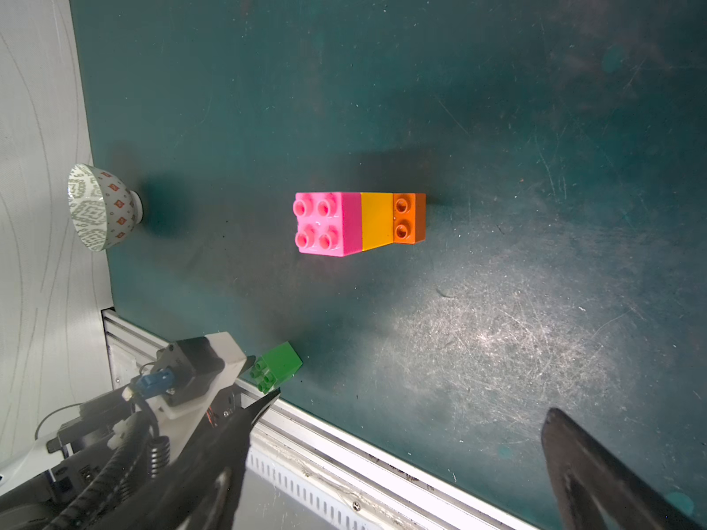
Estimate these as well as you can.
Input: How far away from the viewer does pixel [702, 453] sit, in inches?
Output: 6.6
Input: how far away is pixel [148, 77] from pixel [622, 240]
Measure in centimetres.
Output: 58.5
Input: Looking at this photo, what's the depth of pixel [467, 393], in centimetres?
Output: 25.4
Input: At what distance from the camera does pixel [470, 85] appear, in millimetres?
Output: 214
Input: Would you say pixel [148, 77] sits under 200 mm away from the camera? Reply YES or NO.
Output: NO
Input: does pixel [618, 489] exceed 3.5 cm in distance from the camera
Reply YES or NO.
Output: YES
